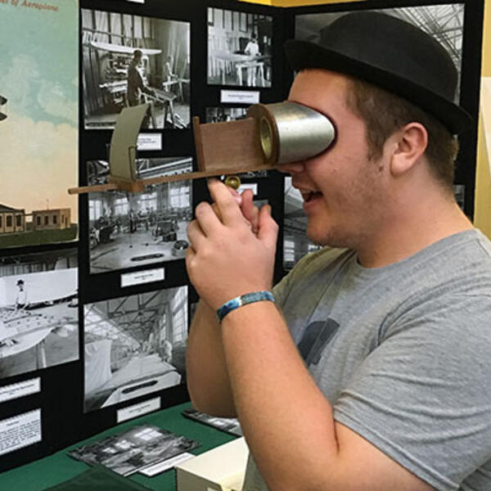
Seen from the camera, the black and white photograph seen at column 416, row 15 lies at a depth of 2.16 metres.
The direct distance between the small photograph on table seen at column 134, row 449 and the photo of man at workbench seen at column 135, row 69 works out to 0.71 metres.
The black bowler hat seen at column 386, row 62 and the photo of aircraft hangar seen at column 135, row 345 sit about 0.95 metres from each other.
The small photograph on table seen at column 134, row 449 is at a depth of 2.10 metres.
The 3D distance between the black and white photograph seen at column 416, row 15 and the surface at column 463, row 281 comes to 0.89 metres.
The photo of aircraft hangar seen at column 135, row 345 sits 2.20 metres from the camera.
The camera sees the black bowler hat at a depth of 1.45 metres.
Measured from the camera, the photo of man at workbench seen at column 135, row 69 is 2.10 metres away.
